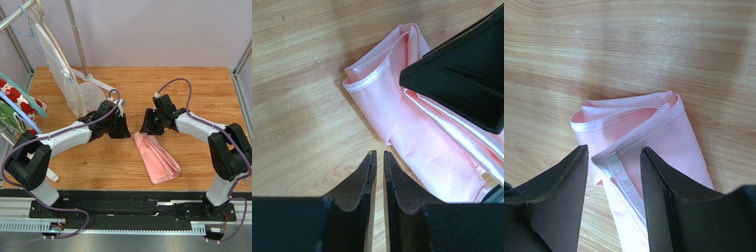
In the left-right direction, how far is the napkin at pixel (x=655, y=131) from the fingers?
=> 1.1 inches to the right.
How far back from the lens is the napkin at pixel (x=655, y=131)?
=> 5.8 inches.
